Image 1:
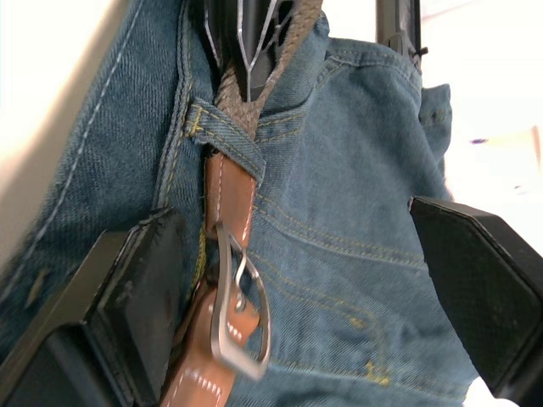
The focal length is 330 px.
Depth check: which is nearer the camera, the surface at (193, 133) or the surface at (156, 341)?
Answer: surface at (156, 341)
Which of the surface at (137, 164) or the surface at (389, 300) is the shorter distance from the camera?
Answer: surface at (137, 164)
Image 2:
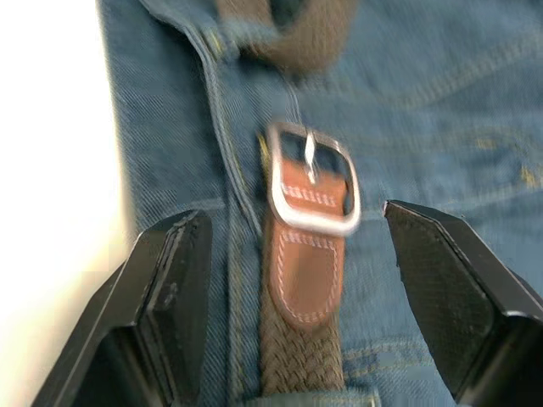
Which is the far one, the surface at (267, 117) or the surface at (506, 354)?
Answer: surface at (267, 117)
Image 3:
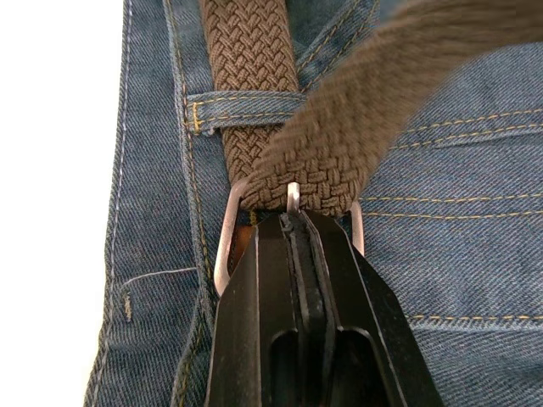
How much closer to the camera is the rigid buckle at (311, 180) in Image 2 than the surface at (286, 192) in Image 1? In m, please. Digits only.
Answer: 0.04
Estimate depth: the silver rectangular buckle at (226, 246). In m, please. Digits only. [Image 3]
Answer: 0.09
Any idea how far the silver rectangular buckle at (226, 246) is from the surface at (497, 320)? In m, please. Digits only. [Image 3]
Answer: 0.08
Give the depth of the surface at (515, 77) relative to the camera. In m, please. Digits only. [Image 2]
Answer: 0.18
